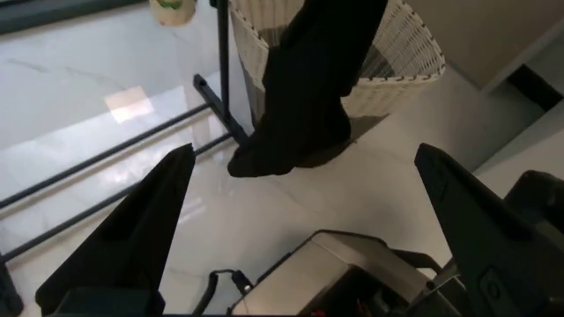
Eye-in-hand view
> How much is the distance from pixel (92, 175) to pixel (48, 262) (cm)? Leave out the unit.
24.4
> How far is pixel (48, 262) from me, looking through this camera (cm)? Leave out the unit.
71.3
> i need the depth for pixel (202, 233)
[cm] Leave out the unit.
80.8
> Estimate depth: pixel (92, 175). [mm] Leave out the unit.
828
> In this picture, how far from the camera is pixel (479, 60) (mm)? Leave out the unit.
1259
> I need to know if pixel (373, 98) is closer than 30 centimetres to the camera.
no
